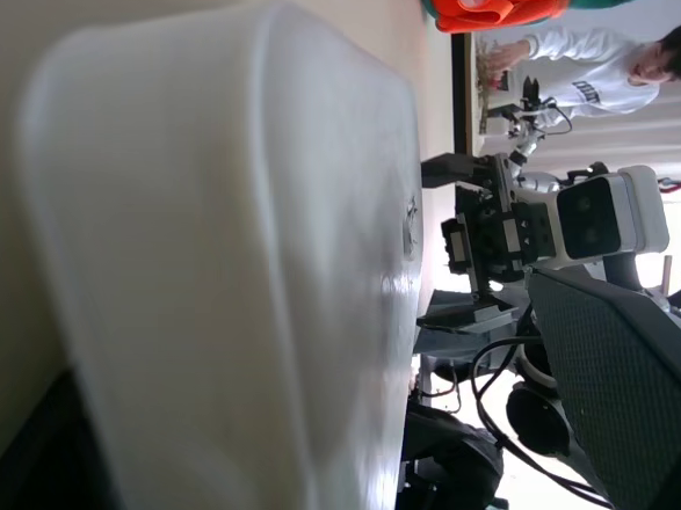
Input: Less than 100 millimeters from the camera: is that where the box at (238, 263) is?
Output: yes
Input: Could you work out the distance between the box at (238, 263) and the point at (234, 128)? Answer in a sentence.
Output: I'd say 19 millimeters.
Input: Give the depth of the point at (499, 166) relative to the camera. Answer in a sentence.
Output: The point at (499, 166) sits about 278 millimeters away.
